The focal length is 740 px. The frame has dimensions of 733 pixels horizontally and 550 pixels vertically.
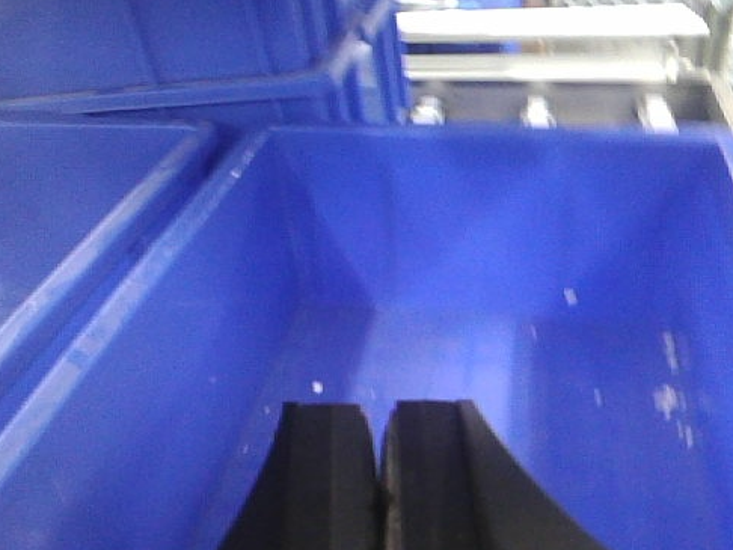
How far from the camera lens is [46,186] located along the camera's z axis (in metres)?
0.65

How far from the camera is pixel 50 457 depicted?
0.33m

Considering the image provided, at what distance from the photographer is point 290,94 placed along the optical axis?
569mm

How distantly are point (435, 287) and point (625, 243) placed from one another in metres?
0.15

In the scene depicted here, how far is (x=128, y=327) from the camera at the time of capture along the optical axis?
0.38 m

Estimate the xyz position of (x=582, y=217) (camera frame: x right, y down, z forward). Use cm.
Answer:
(16.1, -4.3, 55.4)

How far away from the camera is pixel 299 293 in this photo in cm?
63.5

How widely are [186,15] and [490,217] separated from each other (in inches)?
10.87

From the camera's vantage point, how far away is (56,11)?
58.4cm

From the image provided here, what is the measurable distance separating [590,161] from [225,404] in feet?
1.00

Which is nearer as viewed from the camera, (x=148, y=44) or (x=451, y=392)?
(x=451, y=392)

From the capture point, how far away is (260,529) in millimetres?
88

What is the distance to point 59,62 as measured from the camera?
61.0 cm

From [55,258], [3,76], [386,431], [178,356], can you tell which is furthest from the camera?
[55,258]

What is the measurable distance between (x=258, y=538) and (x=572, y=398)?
478mm

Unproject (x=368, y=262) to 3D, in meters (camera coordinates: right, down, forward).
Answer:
(0.002, -0.010, 0.614)

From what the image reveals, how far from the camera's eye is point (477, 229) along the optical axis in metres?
0.58

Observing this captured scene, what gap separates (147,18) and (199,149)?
11.5 centimetres

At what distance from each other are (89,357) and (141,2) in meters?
0.32

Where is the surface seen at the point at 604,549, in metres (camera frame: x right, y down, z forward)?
(0.026, 0.030, 0.082)

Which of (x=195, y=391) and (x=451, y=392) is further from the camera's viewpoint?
(x=451, y=392)

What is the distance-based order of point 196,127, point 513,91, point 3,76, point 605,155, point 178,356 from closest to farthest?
point 178,356 < point 605,155 < point 196,127 < point 3,76 < point 513,91

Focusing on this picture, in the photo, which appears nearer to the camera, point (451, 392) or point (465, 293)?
point (451, 392)
